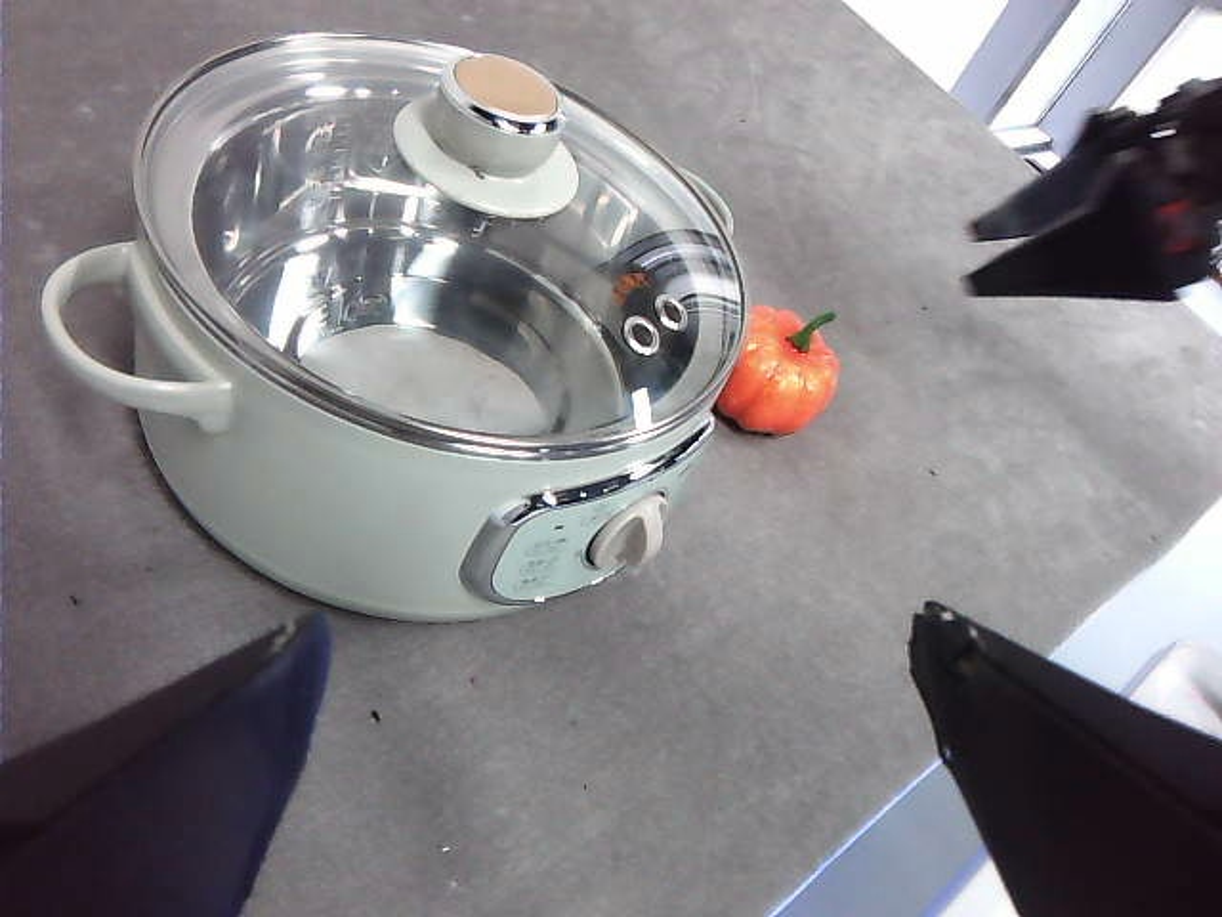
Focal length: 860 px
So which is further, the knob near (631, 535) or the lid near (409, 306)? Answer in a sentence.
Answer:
Of the pair the knob near (631, 535) and the lid near (409, 306), the one farther out is the lid.
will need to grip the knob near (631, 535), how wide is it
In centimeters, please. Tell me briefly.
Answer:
The width of the knob near (631, 535) is 3.4 centimeters.
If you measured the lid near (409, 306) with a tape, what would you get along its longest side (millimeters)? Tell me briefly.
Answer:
At its longest, the lid near (409, 306) measures roughly 244 millimeters.
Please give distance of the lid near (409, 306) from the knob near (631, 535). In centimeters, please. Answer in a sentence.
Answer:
The vector from the lid near (409, 306) to the knob near (631, 535) has a length of 20.8 centimeters.
